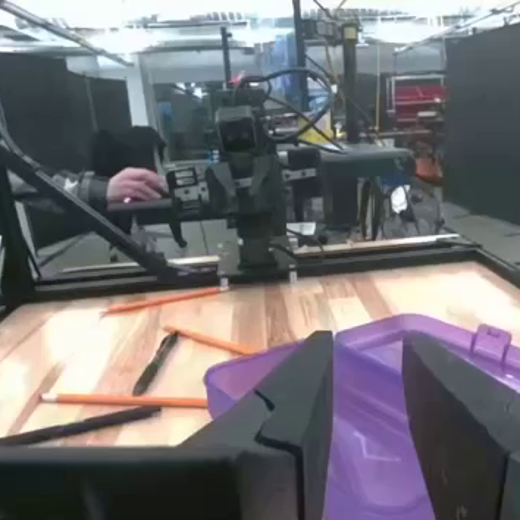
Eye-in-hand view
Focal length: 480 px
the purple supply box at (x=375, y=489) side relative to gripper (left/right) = right
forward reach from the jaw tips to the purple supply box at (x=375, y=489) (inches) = 6.2
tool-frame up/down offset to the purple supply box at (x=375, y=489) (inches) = 8.0 down
